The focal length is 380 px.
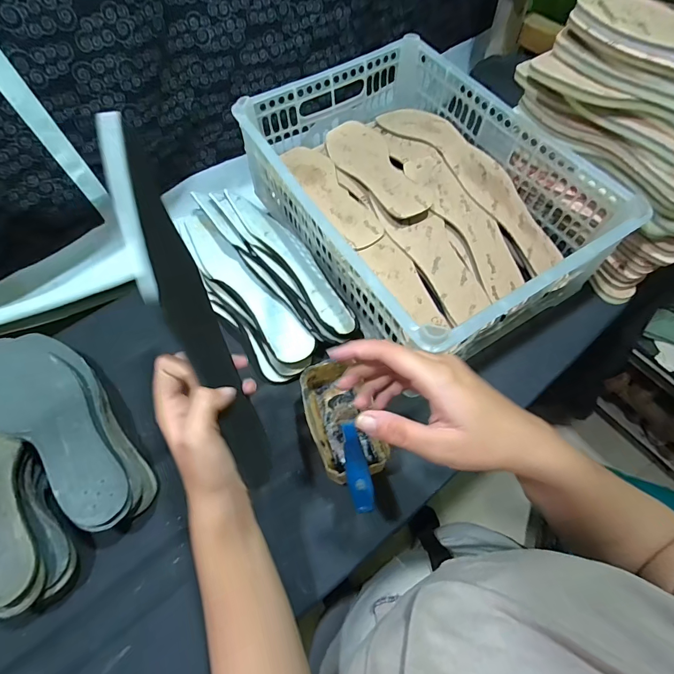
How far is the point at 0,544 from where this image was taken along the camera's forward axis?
34.6cm

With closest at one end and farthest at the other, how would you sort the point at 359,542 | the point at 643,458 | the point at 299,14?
the point at 359,542 → the point at 299,14 → the point at 643,458

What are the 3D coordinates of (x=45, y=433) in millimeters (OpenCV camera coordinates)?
(-306, 101, 401)

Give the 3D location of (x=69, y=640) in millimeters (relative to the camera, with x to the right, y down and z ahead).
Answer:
(-266, 301, 379)

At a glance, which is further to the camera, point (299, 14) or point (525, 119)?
point (299, 14)

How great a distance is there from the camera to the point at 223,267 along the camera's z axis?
20.43 inches

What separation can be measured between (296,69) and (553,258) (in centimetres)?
52.8

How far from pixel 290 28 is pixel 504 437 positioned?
687 millimetres

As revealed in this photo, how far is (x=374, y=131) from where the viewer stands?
590 millimetres

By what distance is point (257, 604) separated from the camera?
0.948 feet

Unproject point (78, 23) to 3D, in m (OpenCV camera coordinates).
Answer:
(-0.304, -0.369, 0.449)

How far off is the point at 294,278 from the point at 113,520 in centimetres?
32.3

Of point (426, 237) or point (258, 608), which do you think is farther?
point (426, 237)

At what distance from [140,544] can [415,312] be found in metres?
0.401

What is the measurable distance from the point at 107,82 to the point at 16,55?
9.5 cm

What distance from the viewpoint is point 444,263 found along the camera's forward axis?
1.555 ft

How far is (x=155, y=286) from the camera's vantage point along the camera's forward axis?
9.55 inches

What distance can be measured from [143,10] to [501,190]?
0.519 meters

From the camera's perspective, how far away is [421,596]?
0.254 m

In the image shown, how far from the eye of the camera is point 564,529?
30.2 centimetres

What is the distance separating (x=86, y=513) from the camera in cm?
36.5

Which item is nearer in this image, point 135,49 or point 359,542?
point 359,542

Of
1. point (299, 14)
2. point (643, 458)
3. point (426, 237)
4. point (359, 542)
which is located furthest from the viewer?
point (643, 458)
